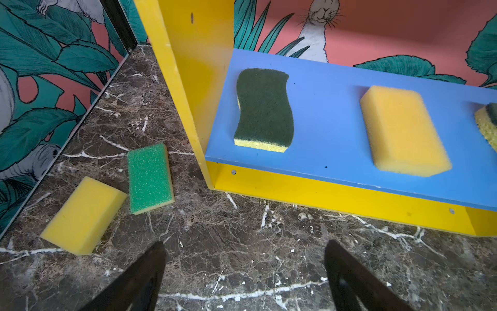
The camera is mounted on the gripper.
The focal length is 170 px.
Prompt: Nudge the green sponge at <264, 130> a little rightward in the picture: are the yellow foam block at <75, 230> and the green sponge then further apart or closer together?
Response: Further apart

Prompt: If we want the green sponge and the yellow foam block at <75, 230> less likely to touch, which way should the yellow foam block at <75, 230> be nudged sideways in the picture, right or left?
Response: Left

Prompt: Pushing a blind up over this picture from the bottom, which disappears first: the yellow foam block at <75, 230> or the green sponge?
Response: The yellow foam block

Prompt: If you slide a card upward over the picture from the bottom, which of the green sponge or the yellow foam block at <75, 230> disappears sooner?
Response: The yellow foam block

